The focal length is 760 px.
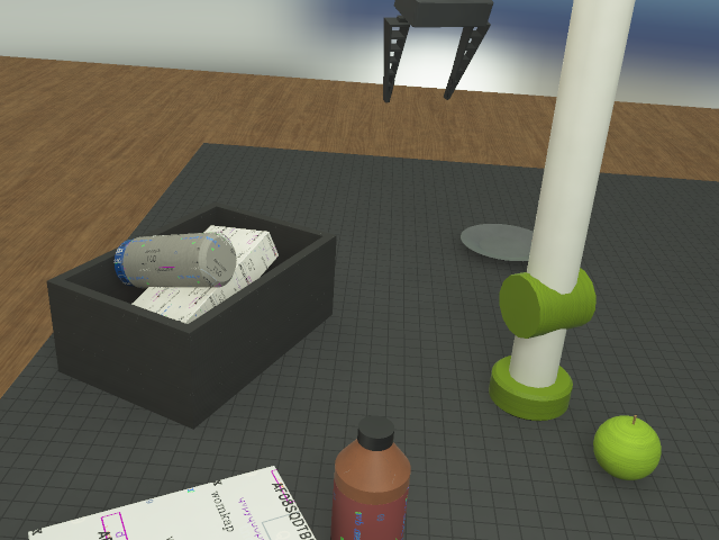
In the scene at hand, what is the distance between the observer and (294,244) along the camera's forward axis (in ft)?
3.382

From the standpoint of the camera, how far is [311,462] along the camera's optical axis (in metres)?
0.784

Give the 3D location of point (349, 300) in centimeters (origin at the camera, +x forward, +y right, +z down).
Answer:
(110.0, -1.4, 4.5)

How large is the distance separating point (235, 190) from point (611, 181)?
809mm

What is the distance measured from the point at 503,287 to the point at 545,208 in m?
0.110

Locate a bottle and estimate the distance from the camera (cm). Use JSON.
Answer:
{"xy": [371, 485], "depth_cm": 61.9}

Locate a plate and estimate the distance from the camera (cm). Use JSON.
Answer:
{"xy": [499, 241], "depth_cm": 131.6}

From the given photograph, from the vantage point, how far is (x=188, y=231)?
1.029 metres

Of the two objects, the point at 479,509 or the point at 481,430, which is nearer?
the point at 479,509

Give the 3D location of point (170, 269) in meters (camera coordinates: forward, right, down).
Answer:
(0.861, -0.213, -0.001)

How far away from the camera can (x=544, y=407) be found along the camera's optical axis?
2.818 ft

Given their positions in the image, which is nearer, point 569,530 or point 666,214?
point 569,530

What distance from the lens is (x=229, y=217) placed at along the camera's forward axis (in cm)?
106.8

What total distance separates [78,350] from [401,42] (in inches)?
21.08

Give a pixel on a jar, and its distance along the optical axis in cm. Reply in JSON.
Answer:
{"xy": [176, 261], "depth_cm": 85.3}

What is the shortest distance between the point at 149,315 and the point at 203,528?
259 millimetres

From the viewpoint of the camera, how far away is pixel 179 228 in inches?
39.80

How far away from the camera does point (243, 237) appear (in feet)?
3.070

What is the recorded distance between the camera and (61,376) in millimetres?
892
